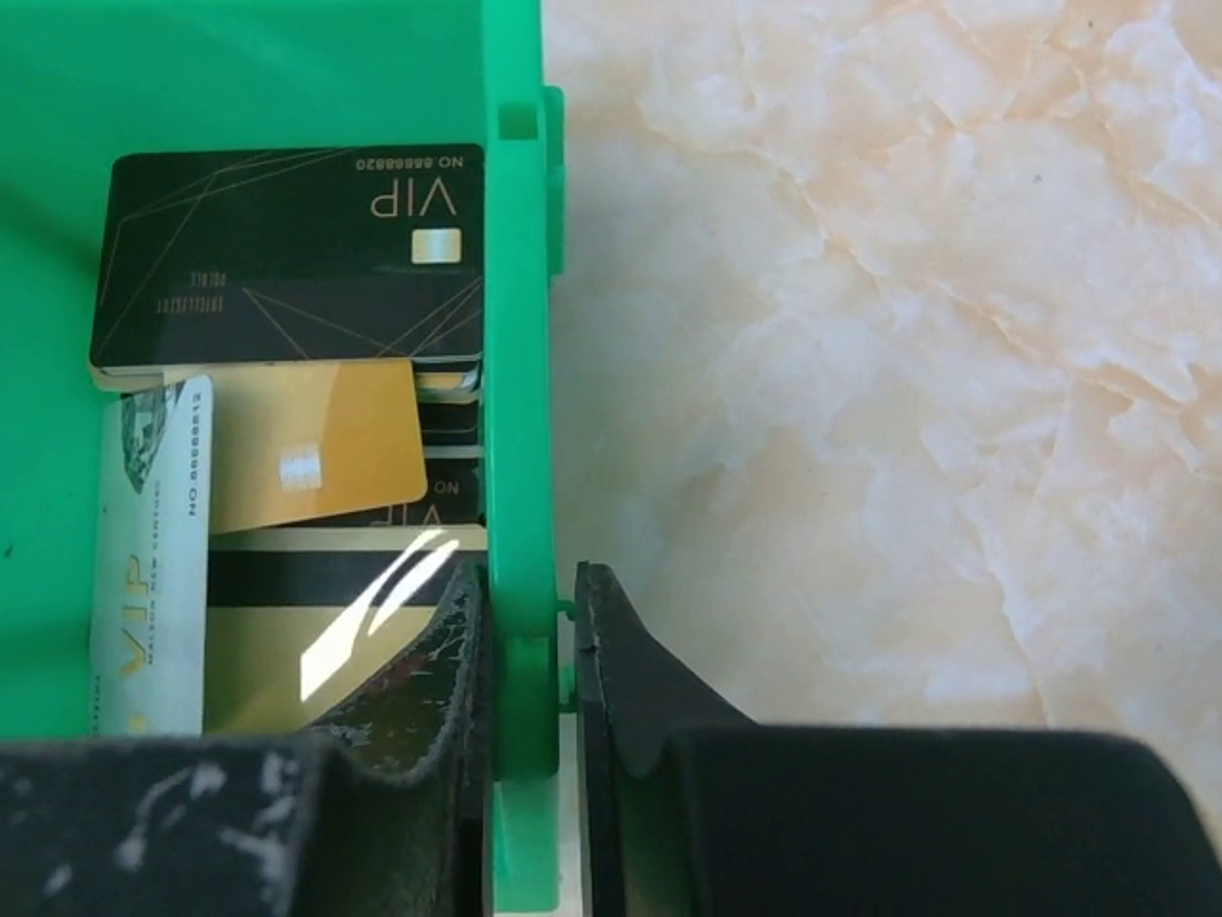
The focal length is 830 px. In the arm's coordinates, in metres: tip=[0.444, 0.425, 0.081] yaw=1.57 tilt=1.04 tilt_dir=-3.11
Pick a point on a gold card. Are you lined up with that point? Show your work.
Gold card: pixel (316, 447)
Going straight down, the gripper lands at: (564, 586)
Gap right in the image ≈ -0.051 m
Gap up in the image ≈ 0.028 m
Image right, in the arm's axes = (cos(yaw), sin(yaw)) = (cos(1.57), sin(1.57)) = (0.001, 1.000)
Image up, in the arm's axes = (-sin(yaw), cos(yaw)) = (-1.000, 0.001)
Move = gap right × image right + gap up × image up = -0.051 × (0.001, 1.000) + 0.028 × (-1.000, 0.001) = (-0.028, -0.051) m
Goal = tip + move = (0.444, 0.425) + (-0.028, -0.051) = (0.416, 0.374) m
Length of the move = √((-0.028)² + (-0.051)²) = 0.058 m
Lined up (within 0.02 m)? 0.058 ≥ 0.02, so no
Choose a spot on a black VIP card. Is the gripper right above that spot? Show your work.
Black VIP card: pixel (287, 253)
Going straight down, the gripper lands at: (564, 586)
Gap right in the image ≈ -0.059 m
Gap up in the image ≈ 0.071 m
Image right, in the arm's axes = (cos(yaw), sin(yaw)) = (cos(1.57), sin(1.57)) = (0.001, 1.000)
Image up, in the arm's axes = (-sin(yaw), cos(yaw)) = (-1.000, 0.001)
Move = gap right × image right + gap up × image up = -0.059 × (0.001, 1.000) + 0.071 × (-1.000, 0.001) = (-0.071, -0.059) m
Goal = tip + move = (0.444, 0.425) + (-0.071, -0.059) = (0.373, 0.366) m
Length of the move = √((-0.071)² + (-0.059)²) = 0.092 m
Lined up (within 0.02 m)? 0.092 ≥ 0.02, so no
